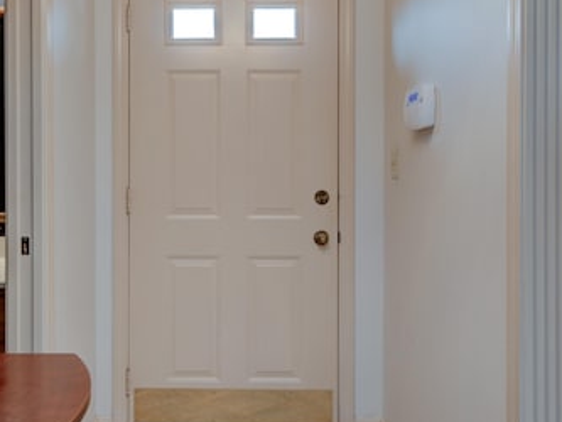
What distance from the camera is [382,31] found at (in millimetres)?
2688

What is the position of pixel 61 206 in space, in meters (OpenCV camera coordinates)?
(-0.82, -0.02, 2.12)

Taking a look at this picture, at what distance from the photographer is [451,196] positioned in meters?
1.86

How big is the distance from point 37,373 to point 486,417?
3.88ft

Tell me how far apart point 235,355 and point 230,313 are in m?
0.20

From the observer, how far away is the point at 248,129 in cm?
269

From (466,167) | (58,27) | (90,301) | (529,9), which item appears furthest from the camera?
(90,301)

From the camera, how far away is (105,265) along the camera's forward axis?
2659 millimetres

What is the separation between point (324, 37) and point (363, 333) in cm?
139

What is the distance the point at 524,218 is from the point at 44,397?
1065mm

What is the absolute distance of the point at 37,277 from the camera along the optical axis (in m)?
1.94

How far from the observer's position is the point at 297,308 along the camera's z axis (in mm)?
2771

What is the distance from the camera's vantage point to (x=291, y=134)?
2707 mm

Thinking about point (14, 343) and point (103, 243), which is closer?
point (14, 343)

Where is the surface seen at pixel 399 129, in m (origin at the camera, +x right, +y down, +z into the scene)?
(0.49, -0.34, 2.45)

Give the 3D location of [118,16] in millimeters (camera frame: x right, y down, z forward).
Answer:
(-751, -904, 2583)

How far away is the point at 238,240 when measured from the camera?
2730mm

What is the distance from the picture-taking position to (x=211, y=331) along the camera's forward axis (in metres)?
2.75

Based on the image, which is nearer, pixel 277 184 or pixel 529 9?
pixel 529 9

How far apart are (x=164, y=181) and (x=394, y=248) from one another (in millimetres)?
1076

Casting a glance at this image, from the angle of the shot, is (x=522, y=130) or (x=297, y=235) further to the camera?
(x=297, y=235)

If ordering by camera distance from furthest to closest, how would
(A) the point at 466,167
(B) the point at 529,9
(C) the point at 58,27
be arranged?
1. (C) the point at 58,27
2. (A) the point at 466,167
3. (B) the point at 529,9

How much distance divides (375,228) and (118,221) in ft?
3.92
